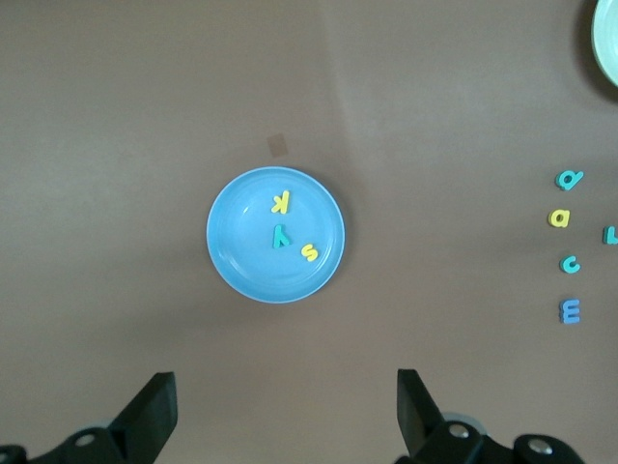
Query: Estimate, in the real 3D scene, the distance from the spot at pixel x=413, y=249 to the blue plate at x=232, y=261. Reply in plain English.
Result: Straight-line distance, the spot at pixel x=413, y=249 to the blue plate at x=232, y=261: 27.0 cm.
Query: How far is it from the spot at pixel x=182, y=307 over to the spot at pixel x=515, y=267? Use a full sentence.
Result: Measured point to point, the spot at pixel x=182, y=307 and the spot at pixel x=515, y=267 are 51.0 cm apart.
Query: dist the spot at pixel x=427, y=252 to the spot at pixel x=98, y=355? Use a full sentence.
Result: The straight-line distance between the spot at pixel x=427, y=252 and the spot at pixel x=98, y=355 is 54.8 cm.
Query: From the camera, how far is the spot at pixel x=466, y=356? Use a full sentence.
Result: The camera sees the spot at pixel x=466, y=356 at a depth of 58.1 cm.
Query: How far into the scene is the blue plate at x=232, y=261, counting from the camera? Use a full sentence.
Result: The blue plate at x=232, y=261 is at a depth of 55.8 cm.
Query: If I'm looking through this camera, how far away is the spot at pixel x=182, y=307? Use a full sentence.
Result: In camera coordinates, the spot at pixel x=182, y=307 has a depth of 58.5 cm.
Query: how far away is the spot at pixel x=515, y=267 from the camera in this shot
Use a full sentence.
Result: The spot at pixel x=515, y=267 sits 55.4 cm from the camera.
